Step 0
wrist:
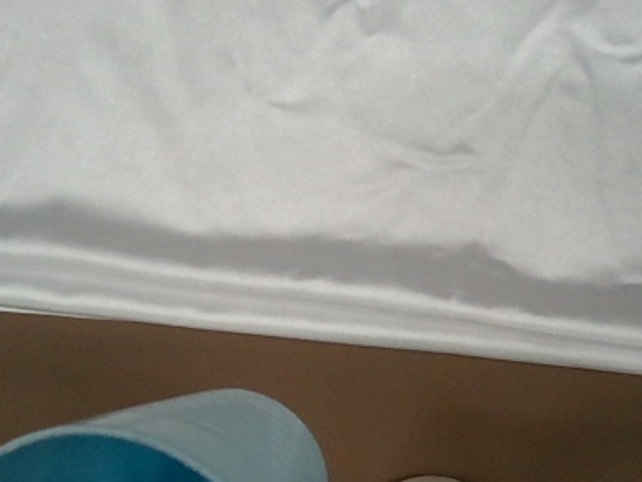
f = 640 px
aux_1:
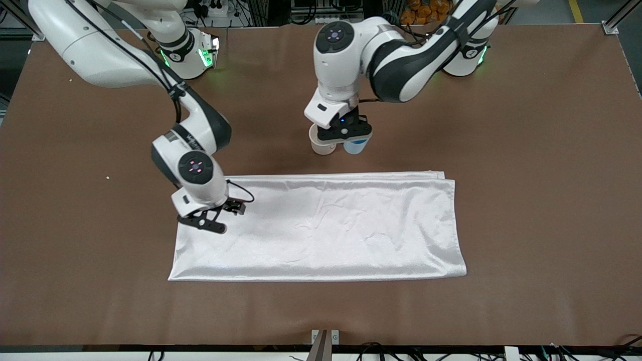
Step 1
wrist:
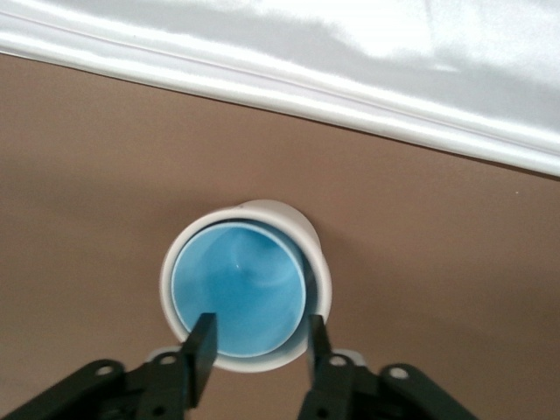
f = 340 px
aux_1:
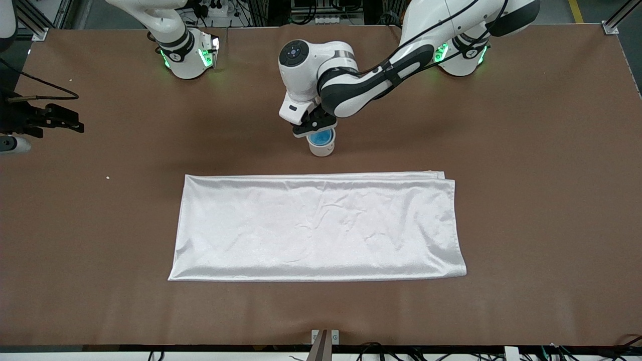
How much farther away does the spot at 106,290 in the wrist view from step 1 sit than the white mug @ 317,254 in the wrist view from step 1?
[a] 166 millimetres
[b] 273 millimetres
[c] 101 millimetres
[c] 101 millimetres
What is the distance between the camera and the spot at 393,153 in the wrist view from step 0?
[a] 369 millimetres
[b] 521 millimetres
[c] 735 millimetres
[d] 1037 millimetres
[a] 369 millimetres
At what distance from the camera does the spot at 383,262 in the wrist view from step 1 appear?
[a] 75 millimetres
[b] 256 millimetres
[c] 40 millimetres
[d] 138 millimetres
[b] 256 millimetres
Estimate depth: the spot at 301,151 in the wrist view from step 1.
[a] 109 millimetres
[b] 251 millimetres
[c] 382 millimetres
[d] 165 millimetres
[b] 251 millimetres
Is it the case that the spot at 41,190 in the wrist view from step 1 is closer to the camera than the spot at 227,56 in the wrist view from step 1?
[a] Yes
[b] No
[b] No
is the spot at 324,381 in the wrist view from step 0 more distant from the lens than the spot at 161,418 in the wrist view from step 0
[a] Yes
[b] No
[a] Yes
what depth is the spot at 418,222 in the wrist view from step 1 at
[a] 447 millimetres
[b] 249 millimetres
[b] 249 millimetres
